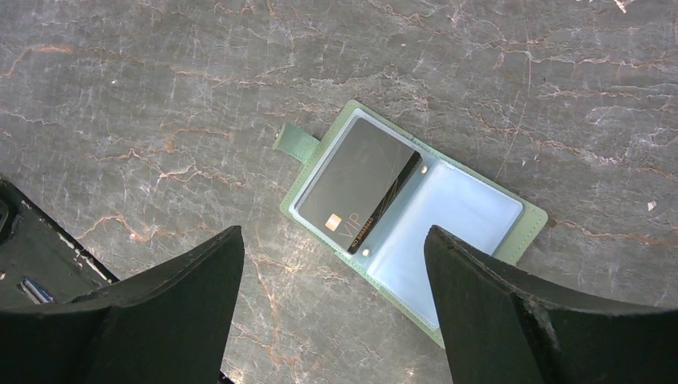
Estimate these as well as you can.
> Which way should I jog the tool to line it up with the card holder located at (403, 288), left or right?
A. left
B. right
B.
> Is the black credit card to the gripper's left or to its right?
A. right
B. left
A.
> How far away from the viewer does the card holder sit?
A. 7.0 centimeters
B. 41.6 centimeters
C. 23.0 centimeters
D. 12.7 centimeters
C.
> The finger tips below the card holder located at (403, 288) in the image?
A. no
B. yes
A.
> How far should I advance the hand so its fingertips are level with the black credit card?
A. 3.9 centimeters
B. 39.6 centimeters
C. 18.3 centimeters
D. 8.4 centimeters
D.
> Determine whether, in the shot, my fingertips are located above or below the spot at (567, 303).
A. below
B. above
B.
